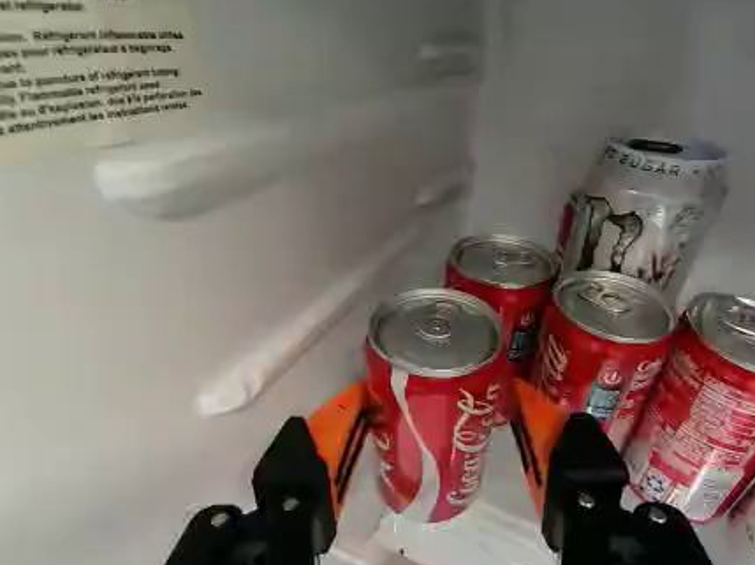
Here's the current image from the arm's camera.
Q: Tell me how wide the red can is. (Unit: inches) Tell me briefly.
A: Probably around 2.0 inches.
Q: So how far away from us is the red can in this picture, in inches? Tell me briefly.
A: Somewhere near 6.1 inches.
